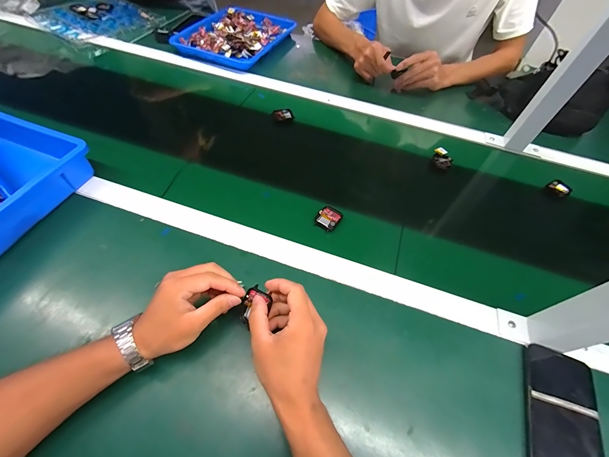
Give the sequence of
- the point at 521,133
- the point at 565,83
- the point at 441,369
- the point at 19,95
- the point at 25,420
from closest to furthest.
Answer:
the point at 25,420, the point at 441,369, the point at 565,83, the point at 521,133, the point at 19,95

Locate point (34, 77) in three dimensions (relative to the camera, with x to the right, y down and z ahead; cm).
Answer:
(-97.5, -54.5, 102.6)

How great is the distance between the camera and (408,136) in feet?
3.407

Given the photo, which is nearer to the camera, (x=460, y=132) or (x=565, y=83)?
(x=565, y=83)

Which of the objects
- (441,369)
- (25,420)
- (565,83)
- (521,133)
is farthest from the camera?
(521,133)

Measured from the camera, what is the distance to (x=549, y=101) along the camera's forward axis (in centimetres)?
52.9

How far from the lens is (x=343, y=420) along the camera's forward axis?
0.323 metres

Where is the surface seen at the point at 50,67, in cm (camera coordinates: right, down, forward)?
(-92.0, -58.1, 102.6)

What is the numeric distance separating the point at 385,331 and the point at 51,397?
370mm

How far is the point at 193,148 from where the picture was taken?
1.348 metres

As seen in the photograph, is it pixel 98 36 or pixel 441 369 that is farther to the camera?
pixel 98 36

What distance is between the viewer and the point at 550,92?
521mm

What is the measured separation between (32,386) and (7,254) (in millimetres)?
233

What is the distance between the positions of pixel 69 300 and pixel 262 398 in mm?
285

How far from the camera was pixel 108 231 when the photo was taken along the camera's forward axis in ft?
1.416

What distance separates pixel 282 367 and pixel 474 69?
82.9cm

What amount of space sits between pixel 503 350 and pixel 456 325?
6.1cm

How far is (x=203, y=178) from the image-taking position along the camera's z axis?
51.2cm

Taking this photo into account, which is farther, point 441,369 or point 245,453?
point 441,369

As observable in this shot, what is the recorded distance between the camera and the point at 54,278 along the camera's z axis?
1.280 ft

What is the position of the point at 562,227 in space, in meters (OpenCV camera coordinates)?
(0.816, -0.003, 0.897)

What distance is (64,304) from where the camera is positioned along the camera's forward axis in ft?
1.220

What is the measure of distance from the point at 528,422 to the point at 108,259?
1.885 feet
